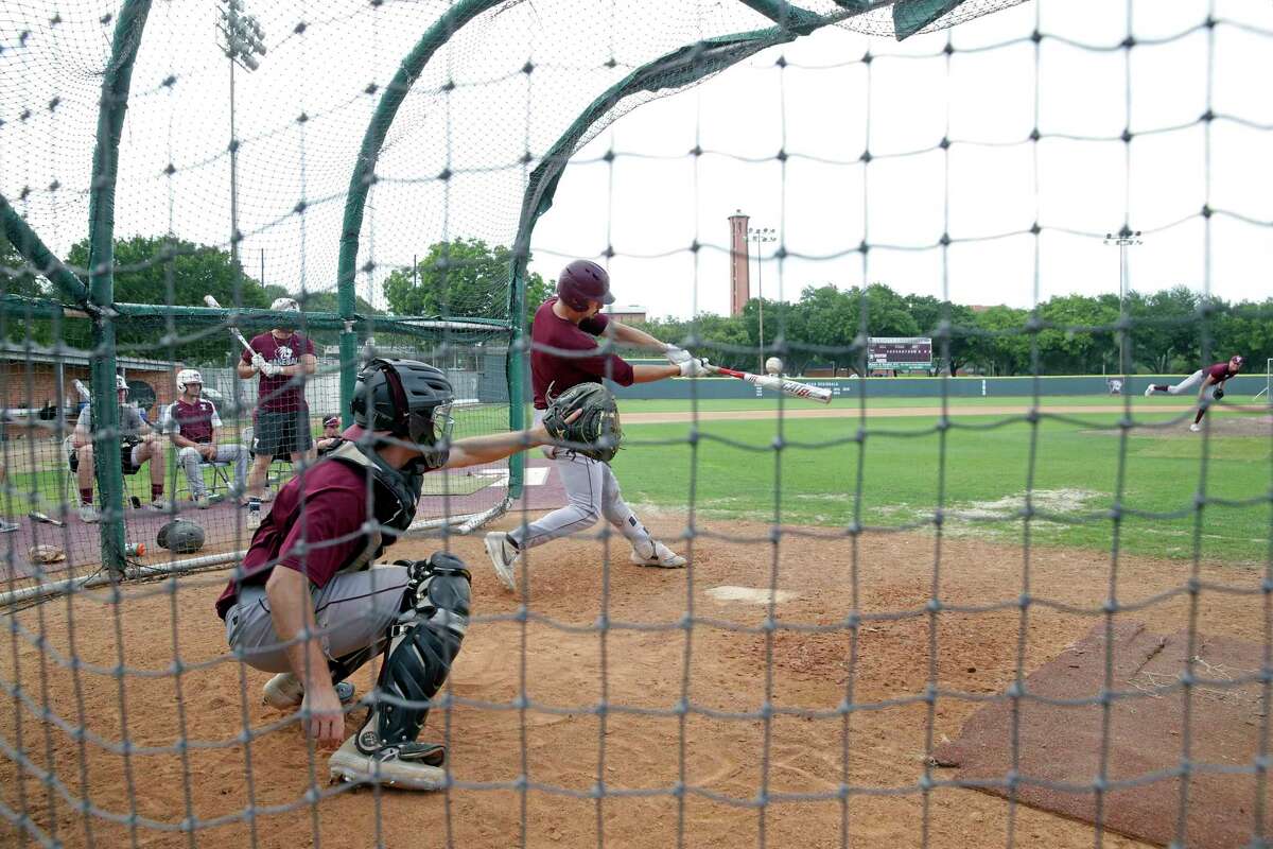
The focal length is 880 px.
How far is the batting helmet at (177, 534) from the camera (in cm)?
612.9
